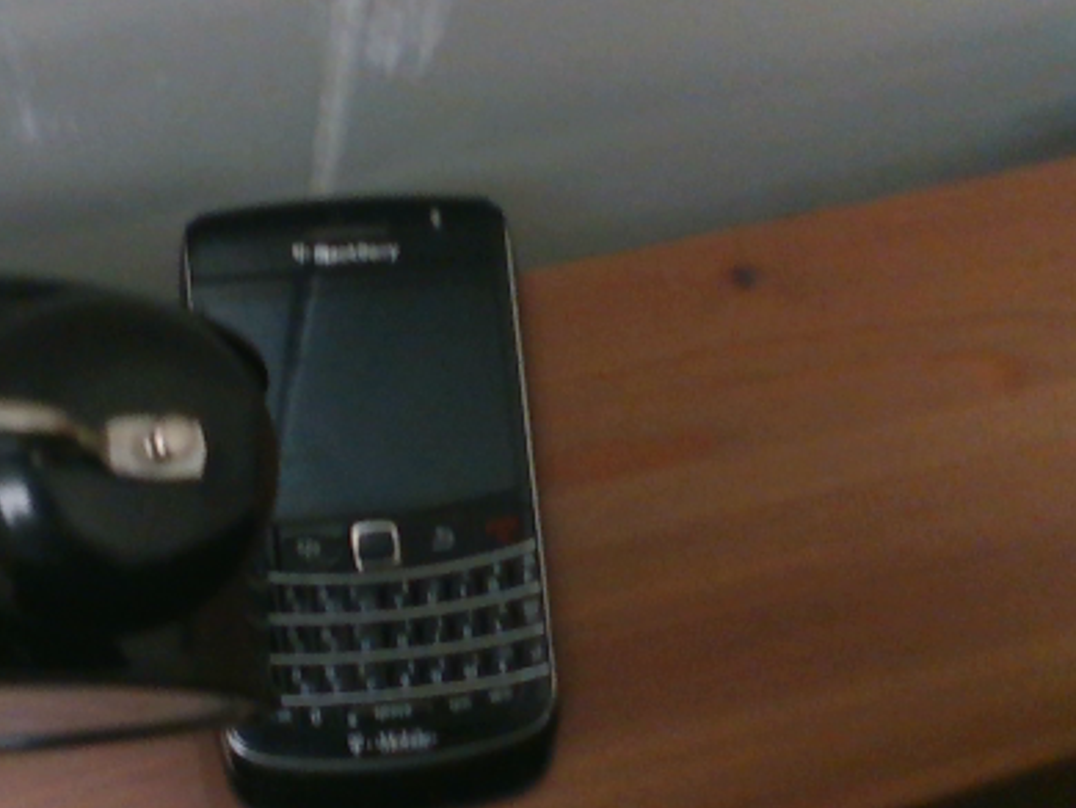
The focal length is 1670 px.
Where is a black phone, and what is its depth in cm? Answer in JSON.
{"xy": [376, 500], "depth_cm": 31.5}
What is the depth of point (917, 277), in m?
0.348
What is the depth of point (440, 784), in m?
0.313
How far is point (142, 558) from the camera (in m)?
0.200
